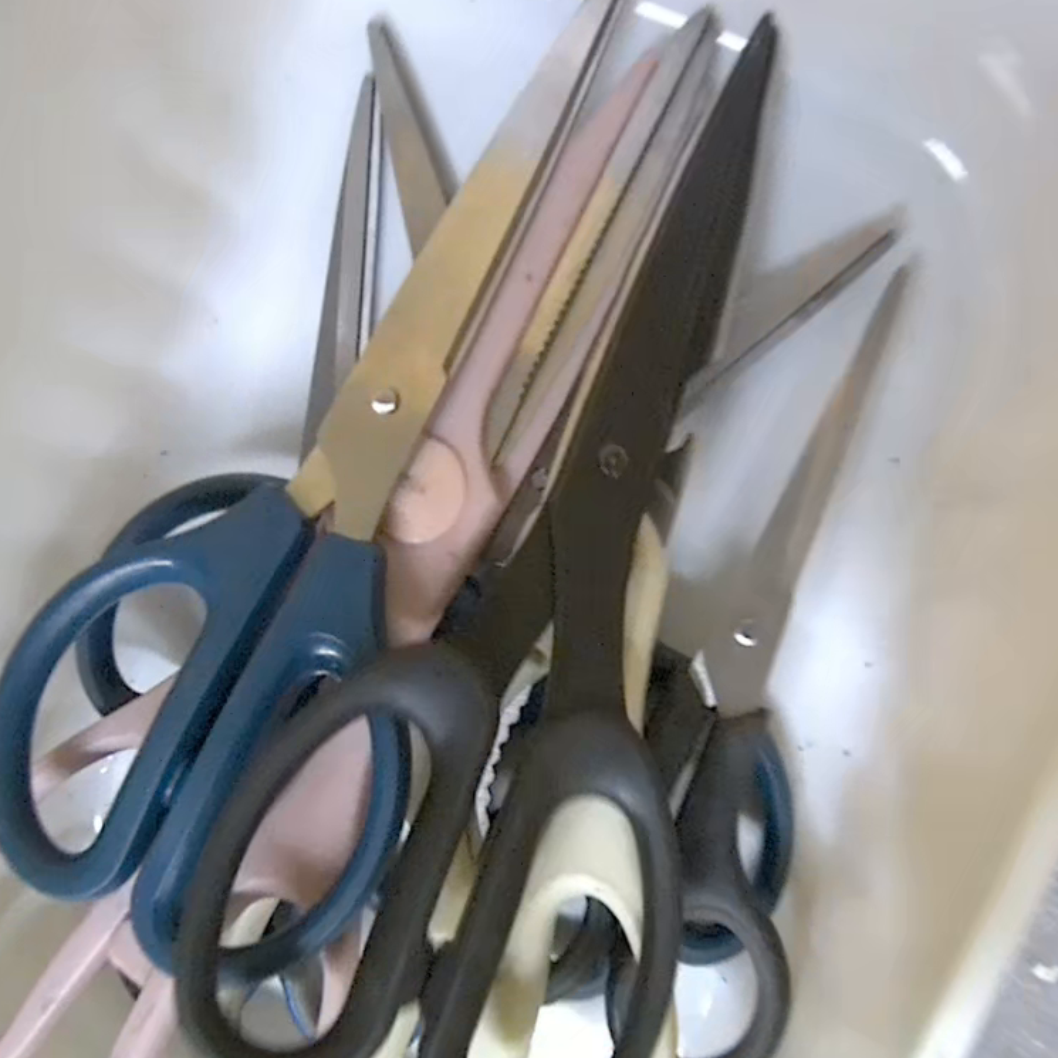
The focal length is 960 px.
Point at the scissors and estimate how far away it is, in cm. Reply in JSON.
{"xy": [585, 805], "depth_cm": 14.1}
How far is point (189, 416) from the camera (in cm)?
18.7
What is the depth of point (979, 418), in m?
0.172
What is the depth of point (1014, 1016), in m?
0.190
